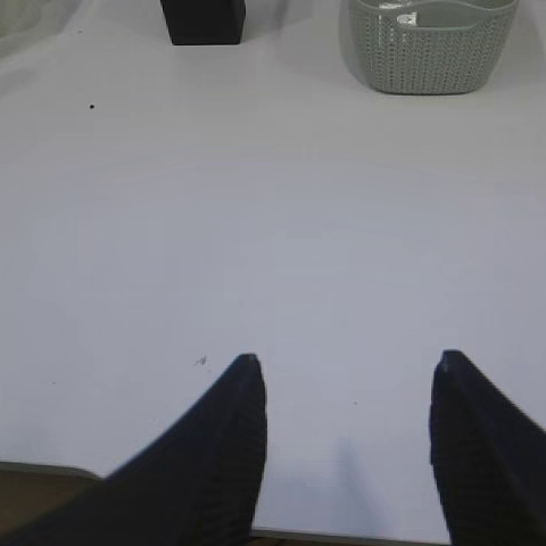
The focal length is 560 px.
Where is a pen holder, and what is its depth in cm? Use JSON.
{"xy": [201, 21], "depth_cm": 58.6}
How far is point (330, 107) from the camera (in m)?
0.537
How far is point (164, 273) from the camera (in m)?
0.415
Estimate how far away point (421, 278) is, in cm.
41.0
